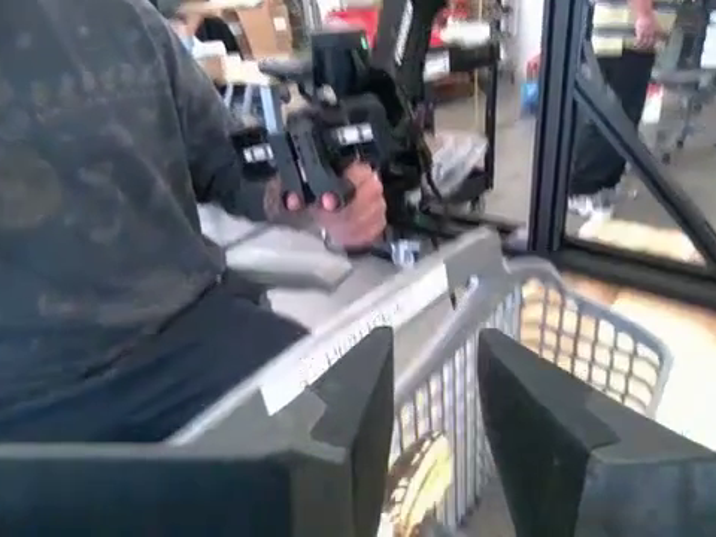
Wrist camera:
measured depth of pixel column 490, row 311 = 257 mm.
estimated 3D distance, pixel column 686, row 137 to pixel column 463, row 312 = 3547 mm.
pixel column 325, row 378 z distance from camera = 80 mm.
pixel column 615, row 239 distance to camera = 617 mm.
